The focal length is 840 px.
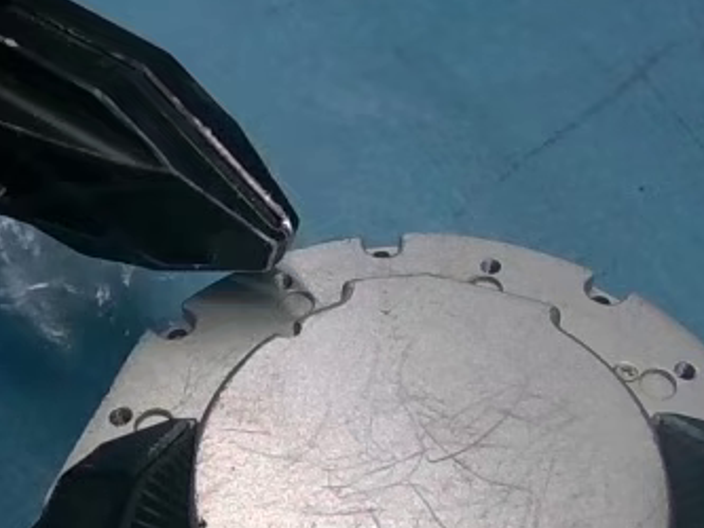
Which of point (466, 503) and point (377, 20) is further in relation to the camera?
point (377, 20)

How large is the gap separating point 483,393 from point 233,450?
0.032m

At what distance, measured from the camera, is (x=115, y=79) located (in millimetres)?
112

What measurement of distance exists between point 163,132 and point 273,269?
26mm

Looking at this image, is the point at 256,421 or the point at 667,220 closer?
the point at 256,421

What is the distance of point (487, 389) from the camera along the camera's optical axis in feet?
0.341

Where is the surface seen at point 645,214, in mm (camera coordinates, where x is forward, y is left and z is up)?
(198, -69, 11)

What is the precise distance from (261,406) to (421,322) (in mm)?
25

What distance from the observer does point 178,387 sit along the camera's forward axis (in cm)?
11.0

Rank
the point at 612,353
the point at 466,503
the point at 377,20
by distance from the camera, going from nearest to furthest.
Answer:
the point at 466,503
the point at 612,353
the point at 377,20

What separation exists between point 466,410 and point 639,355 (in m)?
0.029

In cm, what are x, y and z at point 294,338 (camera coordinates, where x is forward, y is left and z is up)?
(11.0, 0.8, -1.0)

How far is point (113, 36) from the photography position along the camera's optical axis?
0.116m

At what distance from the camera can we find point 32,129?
10.7 centimetres

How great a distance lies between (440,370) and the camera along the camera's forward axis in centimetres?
10.6

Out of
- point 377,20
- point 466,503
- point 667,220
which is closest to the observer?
point 466,503

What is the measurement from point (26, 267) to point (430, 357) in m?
0.104

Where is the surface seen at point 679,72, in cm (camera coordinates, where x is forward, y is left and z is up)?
(23.9, -9.1, 5.3)

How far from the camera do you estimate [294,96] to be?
0.226m

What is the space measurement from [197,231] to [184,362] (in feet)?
0.060

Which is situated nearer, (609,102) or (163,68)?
(163,68)

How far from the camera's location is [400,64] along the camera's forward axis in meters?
0.238

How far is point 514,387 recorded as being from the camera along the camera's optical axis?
104mm
